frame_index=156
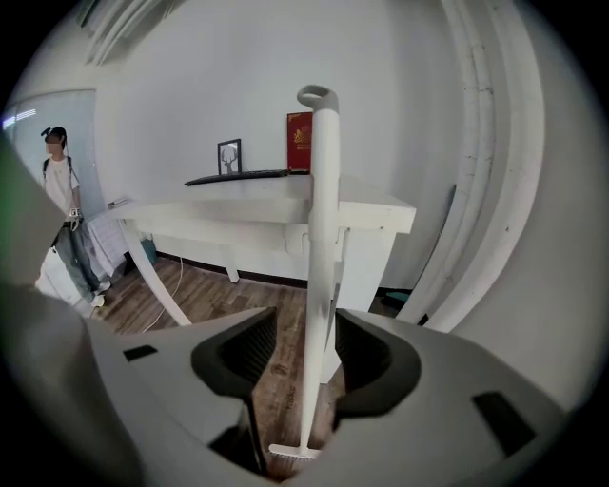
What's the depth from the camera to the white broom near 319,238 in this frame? The white broom near 319,238 lies at roughly 3.8 inches from the camera.
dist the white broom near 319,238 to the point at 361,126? A string stretched from the white broom near 319,238 to the point at 361,126 would measure 26.1 inches.
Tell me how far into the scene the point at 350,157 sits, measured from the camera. Along the camera's viewing axis, the point at 350,157 is 22.3 inches out.
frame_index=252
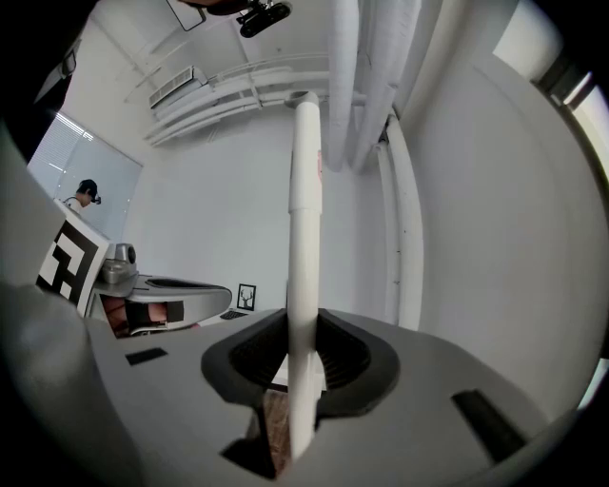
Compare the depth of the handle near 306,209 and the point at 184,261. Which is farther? Of the handle near 306,209 and the point at 184,261, the camera is farther from the point at 184,261.
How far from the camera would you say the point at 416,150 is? In this image, the depth of the point at 416,150 is roughly 27.0 inches.
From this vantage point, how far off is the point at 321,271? Measured from the camera, the point at 321,271 is 40.7 inches away.
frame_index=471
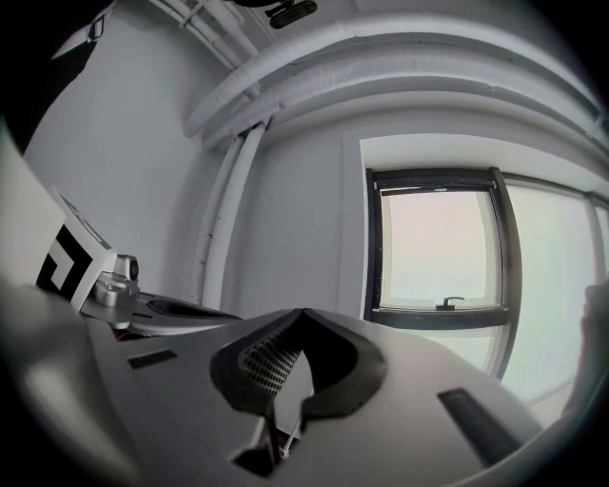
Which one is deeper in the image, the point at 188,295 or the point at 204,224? Comparing how far the point at 204,224 and the point at 188,295 are from the camera, the farther is the point at 188,295.
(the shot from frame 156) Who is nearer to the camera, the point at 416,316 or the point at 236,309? Looking at the point at 416,316 and the point at 236,309, what sits nearer the lens is the point at 416,316.
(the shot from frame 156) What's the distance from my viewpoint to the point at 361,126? From where the picture was taken, the point at 361,126 is about 19.4 inches away.
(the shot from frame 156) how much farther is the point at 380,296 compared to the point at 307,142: Depth-wise, the point at 380,296 exceeds the point at 307,142 by 12.9 inches.
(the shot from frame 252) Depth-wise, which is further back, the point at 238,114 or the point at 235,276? Comparing the point at 238,114 with the point at 235,276, the object at greater depth is the point at 238,114.
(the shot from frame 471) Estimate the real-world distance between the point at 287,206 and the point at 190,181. The direct distance between the point at 287,206 and the point at 190,181 works out to 31.7 inches.
